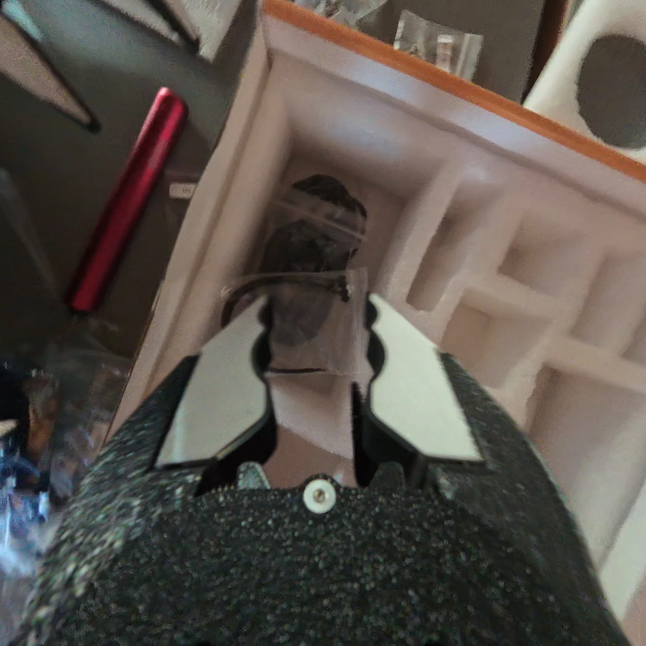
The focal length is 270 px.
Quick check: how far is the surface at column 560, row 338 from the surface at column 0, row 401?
35.4 cm.

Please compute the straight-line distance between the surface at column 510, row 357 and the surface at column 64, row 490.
30.8 cm.

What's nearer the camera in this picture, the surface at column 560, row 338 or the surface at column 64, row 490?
The surface at column 560, row 338.

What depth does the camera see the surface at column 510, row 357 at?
15.6 cm.

